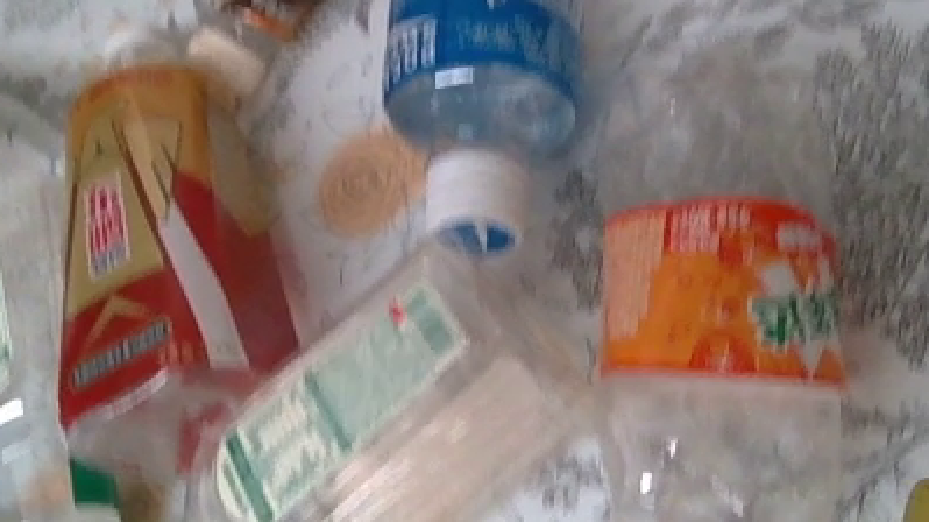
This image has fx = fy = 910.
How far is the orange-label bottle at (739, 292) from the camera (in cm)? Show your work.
Real size ≈ 5.4 cm
Endpoints: (606, 292), (837, 292)
Size in pixels = 837 − 606 = 231 px
Depth = focal length × real size ÷ size in pixels = 910 × 5.4 ÷ 231 = 21.3 cm
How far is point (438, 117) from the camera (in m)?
0.278
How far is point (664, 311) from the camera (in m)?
0.212
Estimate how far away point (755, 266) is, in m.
0.206
